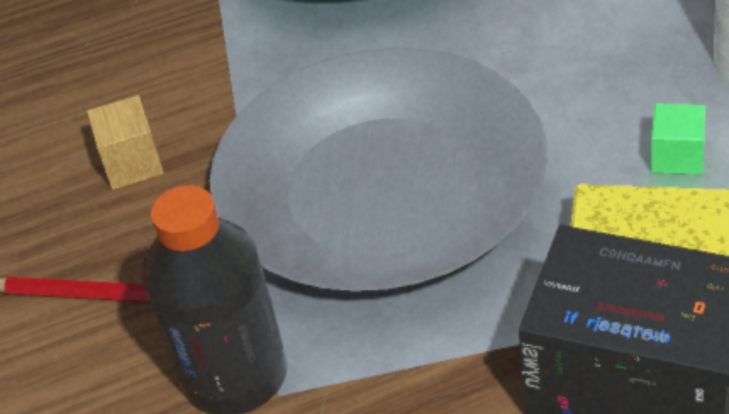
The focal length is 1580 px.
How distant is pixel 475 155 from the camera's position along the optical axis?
0.919 m

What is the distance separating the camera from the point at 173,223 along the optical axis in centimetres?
74.2

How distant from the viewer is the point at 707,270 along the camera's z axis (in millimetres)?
749

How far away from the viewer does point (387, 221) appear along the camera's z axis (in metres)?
0.894

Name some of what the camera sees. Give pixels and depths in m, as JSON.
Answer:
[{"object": "pencil", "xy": [66, 289], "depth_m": 0.884}, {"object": "box", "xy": [663, 346], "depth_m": 0.722}, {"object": "block", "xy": [677, 138], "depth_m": 0.874}]

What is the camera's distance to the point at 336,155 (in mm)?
935

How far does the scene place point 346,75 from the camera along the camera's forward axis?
96.1 cm

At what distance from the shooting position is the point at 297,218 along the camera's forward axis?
905 millimetres

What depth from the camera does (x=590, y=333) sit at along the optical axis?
73.3 centimetres
